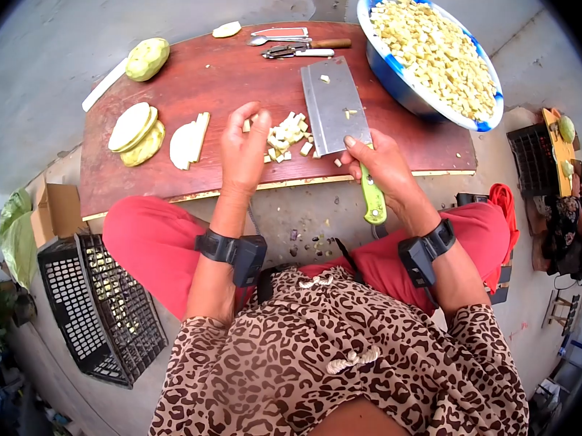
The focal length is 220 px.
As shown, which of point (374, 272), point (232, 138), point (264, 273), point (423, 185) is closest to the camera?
point (232, 138)

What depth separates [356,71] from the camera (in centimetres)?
38.9

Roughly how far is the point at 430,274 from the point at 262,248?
0.220 metres

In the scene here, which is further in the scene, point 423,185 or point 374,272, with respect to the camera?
point 423,185

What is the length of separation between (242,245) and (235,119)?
0.536 feet

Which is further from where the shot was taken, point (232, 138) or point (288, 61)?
point (288, 61)

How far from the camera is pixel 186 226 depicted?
0.338 metres

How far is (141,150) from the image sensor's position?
349mm

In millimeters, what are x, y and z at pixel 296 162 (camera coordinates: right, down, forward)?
(11, -98, 386)

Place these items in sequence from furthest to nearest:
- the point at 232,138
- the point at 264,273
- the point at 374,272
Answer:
1. the point at 264,273
2. the point at 374,272
3. the point at 232,138

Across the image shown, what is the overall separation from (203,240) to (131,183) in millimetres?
257

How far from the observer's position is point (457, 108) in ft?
0.929

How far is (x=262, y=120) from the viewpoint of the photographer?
254 mm

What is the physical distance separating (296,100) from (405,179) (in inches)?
10.06

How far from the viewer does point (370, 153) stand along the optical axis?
265 mm

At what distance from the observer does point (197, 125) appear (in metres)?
0.367

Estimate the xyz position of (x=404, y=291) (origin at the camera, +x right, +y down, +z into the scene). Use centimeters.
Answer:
(19.4, 12.3, 33.0)

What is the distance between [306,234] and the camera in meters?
0.673

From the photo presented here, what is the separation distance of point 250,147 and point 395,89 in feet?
1.013

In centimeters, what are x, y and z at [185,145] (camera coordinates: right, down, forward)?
(-19.3, -13.6, 36.7)

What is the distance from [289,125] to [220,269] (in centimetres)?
25.5

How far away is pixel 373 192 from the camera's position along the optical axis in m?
0.284
